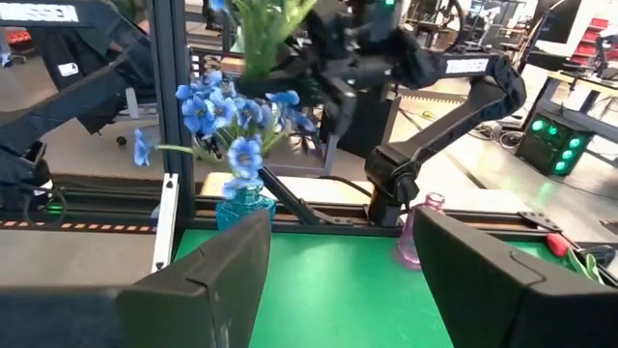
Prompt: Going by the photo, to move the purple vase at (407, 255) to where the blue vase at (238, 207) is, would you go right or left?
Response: left

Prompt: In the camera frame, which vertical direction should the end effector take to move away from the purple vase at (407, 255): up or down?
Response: up

